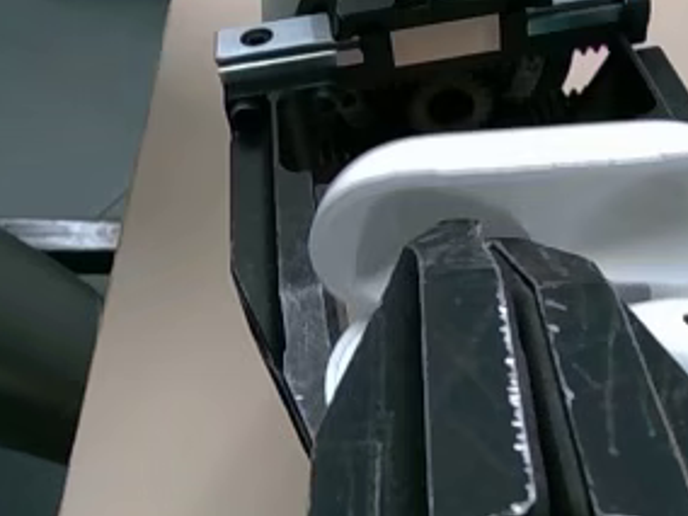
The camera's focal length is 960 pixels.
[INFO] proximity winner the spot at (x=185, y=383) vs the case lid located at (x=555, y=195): The case lid located at (x=555, y=195)
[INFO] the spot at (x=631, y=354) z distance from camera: 2.7 inches
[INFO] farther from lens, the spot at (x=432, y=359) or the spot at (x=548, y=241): The spot at (x=548, y=241)
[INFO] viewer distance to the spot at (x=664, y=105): 6.0 inches
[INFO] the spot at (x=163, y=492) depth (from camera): 10.6 inches
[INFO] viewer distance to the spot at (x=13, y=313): 18.4 inches
